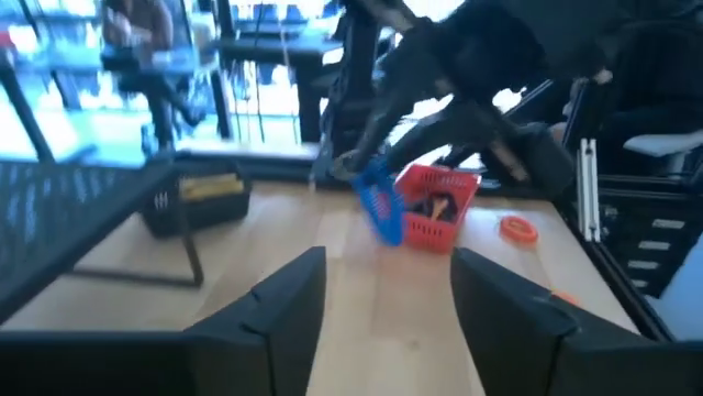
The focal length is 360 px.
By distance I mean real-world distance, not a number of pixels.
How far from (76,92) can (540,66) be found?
4285 mm

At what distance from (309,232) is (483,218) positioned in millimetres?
268

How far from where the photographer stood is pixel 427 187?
0.58m

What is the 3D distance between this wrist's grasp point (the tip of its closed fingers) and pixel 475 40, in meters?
0.15

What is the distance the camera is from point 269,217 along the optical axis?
0.54 meters

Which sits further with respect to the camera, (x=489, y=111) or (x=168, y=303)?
(x=168, y=303)

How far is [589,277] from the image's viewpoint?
44.0cm

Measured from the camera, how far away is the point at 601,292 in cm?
42.0

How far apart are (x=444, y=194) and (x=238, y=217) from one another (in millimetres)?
317

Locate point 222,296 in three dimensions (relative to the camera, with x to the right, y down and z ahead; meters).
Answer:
(-0.151, 0.108, 0.405)

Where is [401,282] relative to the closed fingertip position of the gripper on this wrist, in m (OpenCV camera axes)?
(0.046, 0.078, 0.318)

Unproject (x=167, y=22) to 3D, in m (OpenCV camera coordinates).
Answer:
(-1.141, -1.089, 2.146)

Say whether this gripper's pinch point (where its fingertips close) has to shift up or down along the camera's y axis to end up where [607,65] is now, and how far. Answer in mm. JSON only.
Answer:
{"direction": "up", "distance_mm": 79}

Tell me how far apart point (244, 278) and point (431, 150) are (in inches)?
12.18

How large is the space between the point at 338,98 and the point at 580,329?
512 millimetres

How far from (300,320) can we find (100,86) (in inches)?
162.96

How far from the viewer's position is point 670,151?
3.216 ft

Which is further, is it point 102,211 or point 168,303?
point 168,303

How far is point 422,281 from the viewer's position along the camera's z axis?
43.0cm

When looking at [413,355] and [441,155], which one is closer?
[413,355]

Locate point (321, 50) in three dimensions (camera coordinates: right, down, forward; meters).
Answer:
(-0.095, -0.428, 1.003)

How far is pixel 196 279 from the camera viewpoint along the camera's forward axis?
411mm

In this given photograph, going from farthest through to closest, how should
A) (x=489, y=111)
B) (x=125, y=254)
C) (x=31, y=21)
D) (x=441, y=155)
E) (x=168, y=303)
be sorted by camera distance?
(x=31, y=21) → (x=441, y=155) → (x=125, y=254) → (x=168, y=303) → (x=489, y=111)

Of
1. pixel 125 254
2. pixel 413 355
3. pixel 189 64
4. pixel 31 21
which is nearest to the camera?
pixel 413 355

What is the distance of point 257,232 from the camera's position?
1.672ft

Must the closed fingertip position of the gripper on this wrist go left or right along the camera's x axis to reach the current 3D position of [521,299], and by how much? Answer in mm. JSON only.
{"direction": "right", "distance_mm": 23}

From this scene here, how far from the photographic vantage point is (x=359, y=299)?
1.327 feet
